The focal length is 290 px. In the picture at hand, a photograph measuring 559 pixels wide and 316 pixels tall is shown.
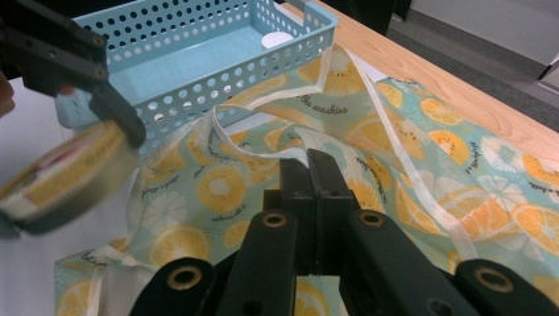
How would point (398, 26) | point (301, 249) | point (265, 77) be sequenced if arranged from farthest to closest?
point (398, 26), point (265, 77), point (301, 249)

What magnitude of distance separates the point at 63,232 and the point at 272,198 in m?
0.27

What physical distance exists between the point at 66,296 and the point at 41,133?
0.24 metres

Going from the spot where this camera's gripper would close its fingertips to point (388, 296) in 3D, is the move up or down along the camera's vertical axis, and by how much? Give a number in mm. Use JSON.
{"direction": "down", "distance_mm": 18}

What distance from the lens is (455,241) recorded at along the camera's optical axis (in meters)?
0.20

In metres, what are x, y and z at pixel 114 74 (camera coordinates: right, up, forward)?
(-0.239, 0.121, 0.413)

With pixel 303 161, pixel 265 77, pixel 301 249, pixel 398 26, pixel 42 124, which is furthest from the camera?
pixel 398 26

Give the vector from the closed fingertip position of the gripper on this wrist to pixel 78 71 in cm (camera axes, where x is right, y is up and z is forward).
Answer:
(-11.9, 5.4, 4.4)

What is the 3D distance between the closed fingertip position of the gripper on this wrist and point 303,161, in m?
0.006

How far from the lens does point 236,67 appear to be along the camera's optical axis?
28.0cm

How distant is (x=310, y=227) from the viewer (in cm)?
8.2

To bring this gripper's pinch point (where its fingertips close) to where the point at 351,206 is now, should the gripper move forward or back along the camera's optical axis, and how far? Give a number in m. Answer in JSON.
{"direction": "back", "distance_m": 0.032}

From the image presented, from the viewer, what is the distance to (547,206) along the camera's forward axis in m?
0.25

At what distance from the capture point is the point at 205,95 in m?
0.29

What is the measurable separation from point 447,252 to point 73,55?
269 millimetres

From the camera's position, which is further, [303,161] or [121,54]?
[121,54]

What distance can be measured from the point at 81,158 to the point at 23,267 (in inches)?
7.63

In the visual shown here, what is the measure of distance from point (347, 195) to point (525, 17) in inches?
71.08

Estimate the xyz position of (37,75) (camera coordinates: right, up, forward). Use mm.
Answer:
(-130, 44, 153)

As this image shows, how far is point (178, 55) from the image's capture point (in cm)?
43.6

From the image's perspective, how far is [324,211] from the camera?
7.9 centimetres

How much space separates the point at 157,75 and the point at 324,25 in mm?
243

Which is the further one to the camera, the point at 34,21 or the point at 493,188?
the point at 493,188

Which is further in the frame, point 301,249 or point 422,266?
point 301,249

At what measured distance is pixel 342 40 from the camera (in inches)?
19.01

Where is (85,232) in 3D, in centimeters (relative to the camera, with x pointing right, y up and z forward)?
(-18.2, -7.0, 26.7)

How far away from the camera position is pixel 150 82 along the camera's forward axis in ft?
1.31
